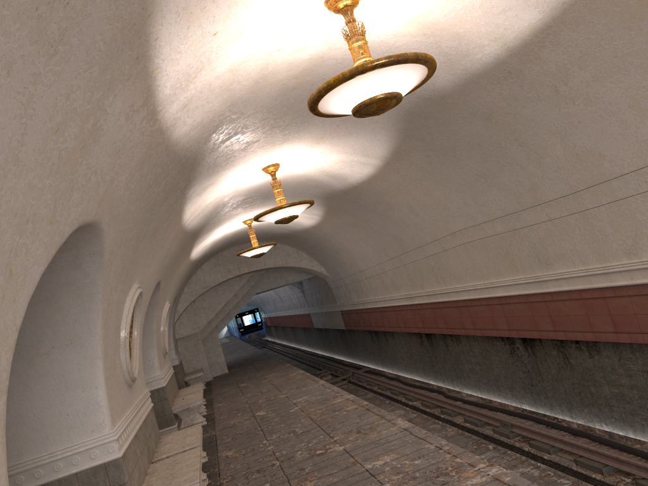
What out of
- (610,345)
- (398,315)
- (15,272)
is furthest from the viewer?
(398,315)

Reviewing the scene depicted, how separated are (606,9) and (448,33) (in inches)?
51.7

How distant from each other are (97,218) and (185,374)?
49.0ft

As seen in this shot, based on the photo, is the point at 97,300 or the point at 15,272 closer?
the point at 15,272

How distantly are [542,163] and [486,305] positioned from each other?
3.55 metres

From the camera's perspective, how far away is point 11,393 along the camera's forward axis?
505 centimetres

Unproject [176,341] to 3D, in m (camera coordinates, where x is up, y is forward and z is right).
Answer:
(-3.28, 18.73, -4.91)

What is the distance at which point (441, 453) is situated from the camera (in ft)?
18.4

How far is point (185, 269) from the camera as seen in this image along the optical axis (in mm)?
13818

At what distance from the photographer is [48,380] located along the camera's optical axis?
5.12 meters

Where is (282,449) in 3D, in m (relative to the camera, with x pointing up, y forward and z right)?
(-2.78, 7.55, -0.56)

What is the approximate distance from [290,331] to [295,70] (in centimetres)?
2887

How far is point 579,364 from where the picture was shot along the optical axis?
7630mm

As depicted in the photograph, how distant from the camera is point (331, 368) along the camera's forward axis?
65.6 feet

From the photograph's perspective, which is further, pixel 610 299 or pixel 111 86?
pixel 610 299

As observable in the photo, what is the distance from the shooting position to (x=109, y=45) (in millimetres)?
2721

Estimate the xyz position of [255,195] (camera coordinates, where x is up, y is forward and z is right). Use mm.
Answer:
(926, 10881, -1319)

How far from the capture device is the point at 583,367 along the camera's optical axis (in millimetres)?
7575

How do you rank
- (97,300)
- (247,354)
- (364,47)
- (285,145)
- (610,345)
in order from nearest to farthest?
(364,47) → (97,300) → (610,345) → (285,145) → (247,354)

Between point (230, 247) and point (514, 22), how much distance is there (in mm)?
14238

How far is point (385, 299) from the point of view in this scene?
1436 centimetres

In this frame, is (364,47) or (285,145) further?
(285,145)

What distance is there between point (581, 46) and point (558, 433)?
5.53 meters
